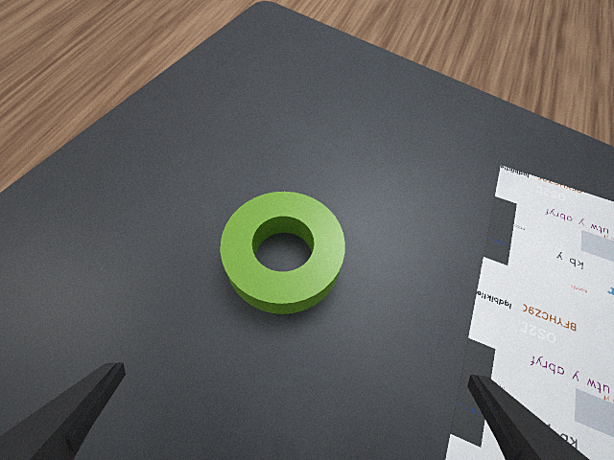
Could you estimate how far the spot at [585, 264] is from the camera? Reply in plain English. The distance between the camera and the spot at [585, 264] comes out to 0.201 m.
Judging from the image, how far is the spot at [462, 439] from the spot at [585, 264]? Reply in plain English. The distance separating the spot at [462, 439] and the spot at [585, 264] is roughly 0.125 m.
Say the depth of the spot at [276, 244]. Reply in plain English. In this image, the depth of the spot at [276, 244] is roughly 0.200 m.
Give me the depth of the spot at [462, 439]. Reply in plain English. From the lens, the spot at [462, 439] is about 0.157 m away.
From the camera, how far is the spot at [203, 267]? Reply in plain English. The camera is separated from the spot at [203, 267] by 0.192 m.
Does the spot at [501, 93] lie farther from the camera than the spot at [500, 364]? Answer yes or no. yes
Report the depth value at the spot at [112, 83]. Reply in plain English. The spot at [112, 83] appears at a camera distance of 0.259 m.
